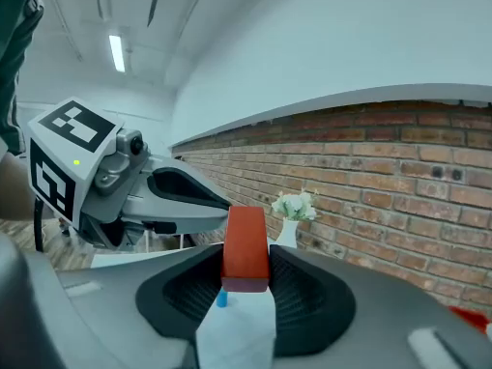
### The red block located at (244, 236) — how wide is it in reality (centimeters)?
3.0 cm

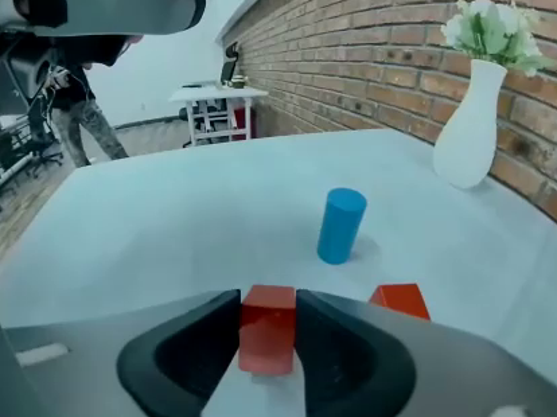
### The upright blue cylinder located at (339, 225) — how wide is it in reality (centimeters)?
2.9 cm

